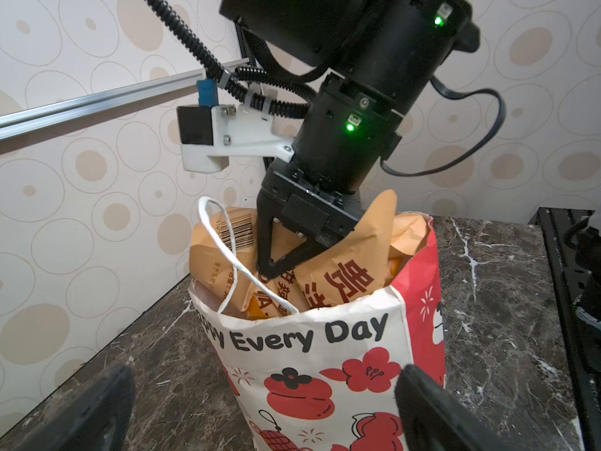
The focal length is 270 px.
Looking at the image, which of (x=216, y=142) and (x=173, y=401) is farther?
(x=173, y=401)

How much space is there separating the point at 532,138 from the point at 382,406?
678 millimetres

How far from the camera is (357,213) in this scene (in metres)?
0.173

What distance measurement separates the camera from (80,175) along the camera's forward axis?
1.575 ft

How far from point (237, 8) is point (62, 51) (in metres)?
0.544

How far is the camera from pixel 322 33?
5.33 inches

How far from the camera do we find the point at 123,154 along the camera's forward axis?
0.547 metres

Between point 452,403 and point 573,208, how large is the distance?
80.4cm

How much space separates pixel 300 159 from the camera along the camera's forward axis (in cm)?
18.0

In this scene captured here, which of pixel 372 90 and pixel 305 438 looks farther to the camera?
pixel 305 438

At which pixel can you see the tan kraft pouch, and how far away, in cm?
[242,231], 21.9 cm

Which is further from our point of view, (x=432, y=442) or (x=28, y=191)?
(x=28, y=191)

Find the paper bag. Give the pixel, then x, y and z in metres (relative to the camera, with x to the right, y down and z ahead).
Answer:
(300, 359), at (-0.001, 0.088, 0.189)

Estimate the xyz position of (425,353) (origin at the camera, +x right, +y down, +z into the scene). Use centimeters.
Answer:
(8.7, 8.5, 20.3)

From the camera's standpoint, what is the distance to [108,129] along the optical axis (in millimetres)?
517

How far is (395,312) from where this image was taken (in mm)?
178

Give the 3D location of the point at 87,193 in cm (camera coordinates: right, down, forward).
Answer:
(-43.7, -6.3, 49.6)

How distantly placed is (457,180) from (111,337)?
0.915 m

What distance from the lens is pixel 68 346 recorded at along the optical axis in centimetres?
48.8
